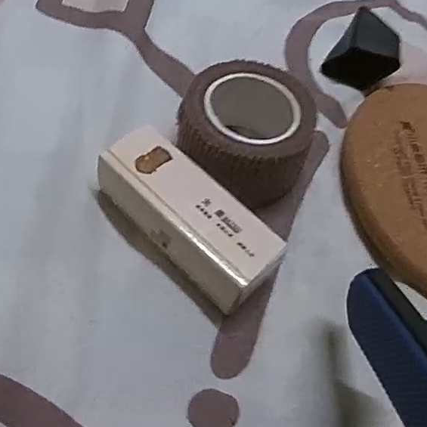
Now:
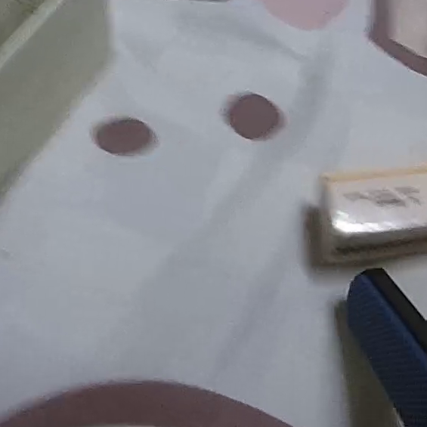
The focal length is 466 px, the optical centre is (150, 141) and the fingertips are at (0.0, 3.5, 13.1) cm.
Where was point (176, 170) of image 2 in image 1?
out of view
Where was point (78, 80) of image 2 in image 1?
out of view
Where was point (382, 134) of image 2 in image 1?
[36, 92]
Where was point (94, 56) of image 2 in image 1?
out of view
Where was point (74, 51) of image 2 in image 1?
out of view
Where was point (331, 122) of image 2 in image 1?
out of view
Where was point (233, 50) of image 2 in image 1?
out of view
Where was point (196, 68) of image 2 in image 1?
out of view
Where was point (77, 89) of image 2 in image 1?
out of view
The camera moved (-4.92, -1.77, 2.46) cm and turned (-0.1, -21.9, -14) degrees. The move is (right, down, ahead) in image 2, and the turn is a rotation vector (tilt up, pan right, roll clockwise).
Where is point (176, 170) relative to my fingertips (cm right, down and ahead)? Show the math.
Same point in image 1: out of view, so can't triangulate
Estimated depth ~ 14.2 cm
Right of the camera = (x - centre x) * depth / focal length = (176 - 150) * 14.2 / 466 = 0.8 cm
Down from the camera = (y - centre y) * depth / focal length = (170 - 141) * 14.2 / 466 = 0.9 cm
Offset = (right, down, depth) - fingertips = (0.8, 0.9, 14.2) - (0.0, 3.5, 13.1) = (0.8, -2.6, 1.1) cm
Between the fingers? no
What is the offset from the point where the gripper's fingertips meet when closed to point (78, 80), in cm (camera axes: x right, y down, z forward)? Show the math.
Same point in image 1: out of view, so can't triangulate
Estimated depth ~ 15.3 cm
Right of the camera = (x - centre x) * depth / focal length = (78 - 150) * 15.3 / 466 = -2.4 cm
Down from the camera = (y - centre y) * depth / focal length = (80 - 141) * 15.3 / 466 = -2.0 cm
Offset = (right, down, depth) - fingertips = (-2.4, -2.0, 15.3) - (0.0, 3.5, 13.1) = (-2.4, -5.5, 2.2) cm
Between the fingers? no
